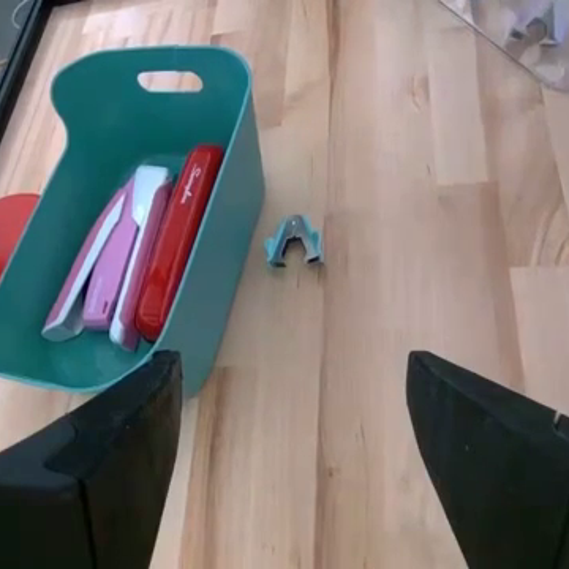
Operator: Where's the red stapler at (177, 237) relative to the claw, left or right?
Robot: Relative to the end effector, the red stapler at (177, 237) falls on the left.
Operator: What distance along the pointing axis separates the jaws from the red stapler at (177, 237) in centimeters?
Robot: The approach depth from the fingertips to the red stapler at (177, 237) is about 29 cm.
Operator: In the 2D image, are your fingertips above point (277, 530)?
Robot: Yes.
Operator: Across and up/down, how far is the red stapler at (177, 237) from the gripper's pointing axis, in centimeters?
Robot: To center the red stapler at (177, 237) on the tool axis, the gripper moves 7 cm left and 4 cm down.
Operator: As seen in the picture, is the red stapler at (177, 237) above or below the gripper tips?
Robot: The red stapler at (177, 237) appears above the gripper tips in the picture.
